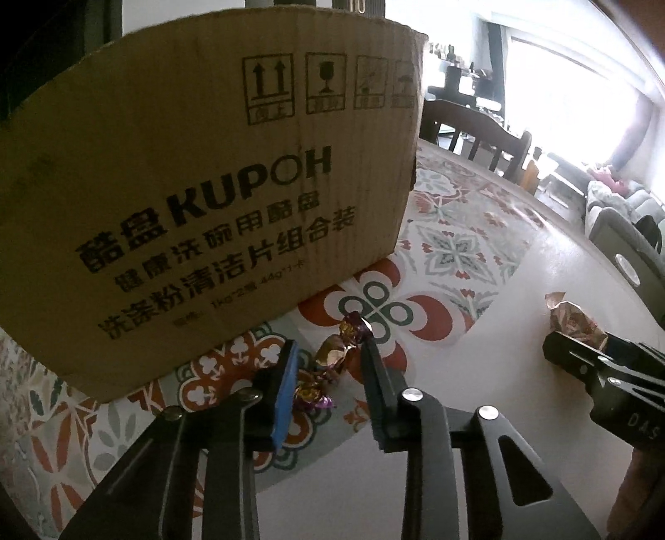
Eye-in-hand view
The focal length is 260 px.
sensor-to-gold-and-purple foil candies seen at (x=333, y=357) distance: 0.115 meters
sensor-to-brown cardboard box seen at (x=208, y=186) distance: 0.073 meters
sensor-to-desk seen at (x=520, y=298) distance: 0.157 meters
sensor-to-surface at (x=538, y=205) distance: 0.256 meters
sensor-to-surface at (x=237, y=139) distance: 0.068 meters
